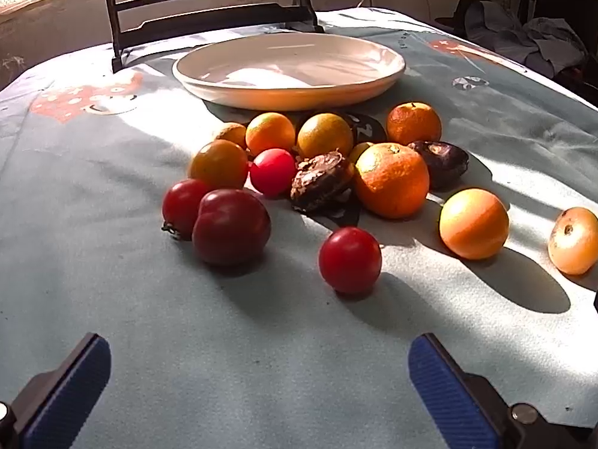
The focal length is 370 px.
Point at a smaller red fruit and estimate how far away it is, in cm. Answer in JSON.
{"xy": [349, 256], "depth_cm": 15.9}
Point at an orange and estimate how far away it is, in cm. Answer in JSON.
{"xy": [389, 172], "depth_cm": 19.2}
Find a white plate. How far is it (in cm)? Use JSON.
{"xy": [269, 72], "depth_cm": 41.1}
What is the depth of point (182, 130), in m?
0.31
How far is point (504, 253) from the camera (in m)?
0.18
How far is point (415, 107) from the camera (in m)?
0.26
